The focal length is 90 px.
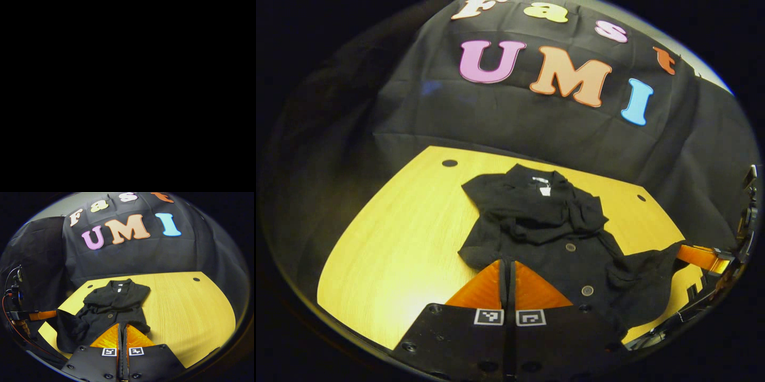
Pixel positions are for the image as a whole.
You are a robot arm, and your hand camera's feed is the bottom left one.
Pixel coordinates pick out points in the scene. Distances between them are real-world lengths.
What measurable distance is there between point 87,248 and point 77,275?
48.1 centimetres

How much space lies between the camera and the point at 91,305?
15.15 inches

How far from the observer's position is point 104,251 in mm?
834

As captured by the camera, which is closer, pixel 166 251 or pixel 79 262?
pixel 166 251

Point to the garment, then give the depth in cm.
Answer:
(111,308), 35.6 cm

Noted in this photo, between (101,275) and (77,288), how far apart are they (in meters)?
0.556

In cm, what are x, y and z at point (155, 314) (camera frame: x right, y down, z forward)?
(11.7, 12.1, 31.8)

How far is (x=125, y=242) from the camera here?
727 millimetres

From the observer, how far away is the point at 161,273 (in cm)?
68.4

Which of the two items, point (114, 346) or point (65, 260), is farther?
point (65, 260)

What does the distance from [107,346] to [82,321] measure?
0.290m

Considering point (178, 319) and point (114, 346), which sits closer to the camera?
point (114, 346)

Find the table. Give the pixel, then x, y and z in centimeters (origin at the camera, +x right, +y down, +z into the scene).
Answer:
[190, 308], at (27.8, 9.3, 29.2)

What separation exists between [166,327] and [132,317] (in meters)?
0.138

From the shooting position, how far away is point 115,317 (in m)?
0.336

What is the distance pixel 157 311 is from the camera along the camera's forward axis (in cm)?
33.0

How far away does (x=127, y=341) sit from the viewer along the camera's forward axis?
82 mm

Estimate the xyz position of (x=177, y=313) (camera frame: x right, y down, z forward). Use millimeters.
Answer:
(204, 113, 289)

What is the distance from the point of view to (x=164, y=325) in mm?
262
